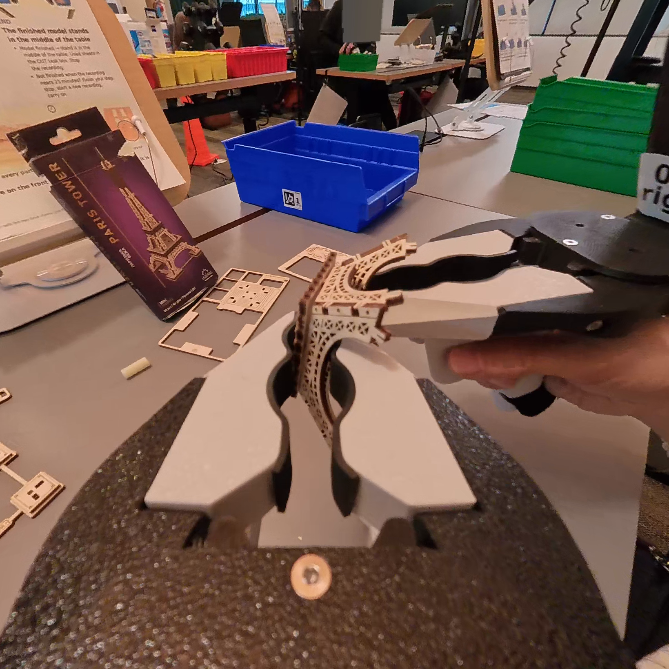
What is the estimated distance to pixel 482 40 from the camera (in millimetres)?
4142

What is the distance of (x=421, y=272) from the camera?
167 mm

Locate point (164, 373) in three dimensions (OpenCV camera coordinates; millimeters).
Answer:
(-170, 40, 317)

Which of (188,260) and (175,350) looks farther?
(188,260)

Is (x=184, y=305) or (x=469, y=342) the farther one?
(x=184, y=305)

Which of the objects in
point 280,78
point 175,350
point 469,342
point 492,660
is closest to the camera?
point 492,660

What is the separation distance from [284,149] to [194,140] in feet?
9.71

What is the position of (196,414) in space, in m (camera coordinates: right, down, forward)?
(-0.035, 0.021, 0.081)

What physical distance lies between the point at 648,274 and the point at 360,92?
363.2cm

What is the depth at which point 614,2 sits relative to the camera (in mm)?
2882

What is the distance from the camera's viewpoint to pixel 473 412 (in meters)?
0.29

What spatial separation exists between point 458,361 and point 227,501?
5.16 inches

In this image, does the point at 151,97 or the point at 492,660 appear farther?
the point at 151,97

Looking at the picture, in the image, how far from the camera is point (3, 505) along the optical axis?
21.7 centimetres

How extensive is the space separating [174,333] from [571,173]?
0.85m

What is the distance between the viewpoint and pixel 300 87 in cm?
357.5

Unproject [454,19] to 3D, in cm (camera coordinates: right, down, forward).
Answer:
(157.9, -416.8, 472.6)

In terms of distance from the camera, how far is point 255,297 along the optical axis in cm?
41.2

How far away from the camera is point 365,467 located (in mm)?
70

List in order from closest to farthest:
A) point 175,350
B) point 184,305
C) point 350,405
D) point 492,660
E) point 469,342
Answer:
point 492,660 < point 350,405 < point 469,342 < point 175,350 < point 184,305

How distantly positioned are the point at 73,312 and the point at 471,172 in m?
0.84

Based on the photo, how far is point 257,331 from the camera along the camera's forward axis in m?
0.37

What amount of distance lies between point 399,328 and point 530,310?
49mm
